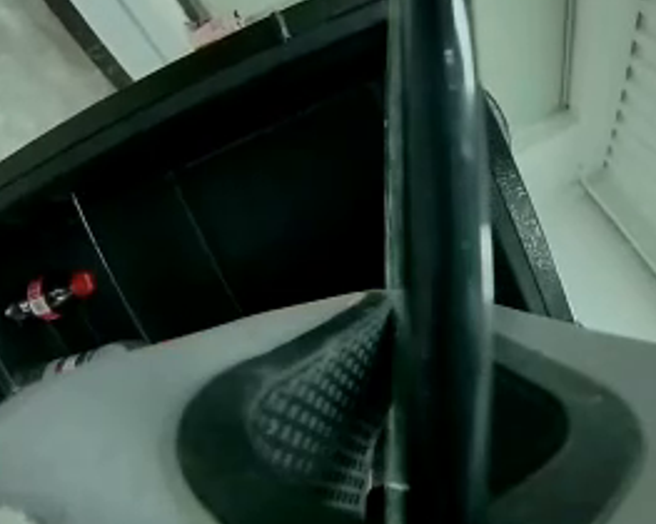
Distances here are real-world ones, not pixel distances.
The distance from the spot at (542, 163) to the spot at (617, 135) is 2.3 feet.
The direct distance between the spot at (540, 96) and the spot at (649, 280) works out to 6.1 feet.
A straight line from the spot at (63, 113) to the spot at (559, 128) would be 10.2 feet long.
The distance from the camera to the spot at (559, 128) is 8.1 feet.
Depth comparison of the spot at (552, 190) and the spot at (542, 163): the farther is the spot at (552, 190).
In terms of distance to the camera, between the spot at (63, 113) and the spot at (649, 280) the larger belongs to the spot at (649, 280).
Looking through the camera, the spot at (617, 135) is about 8.1 feet away.
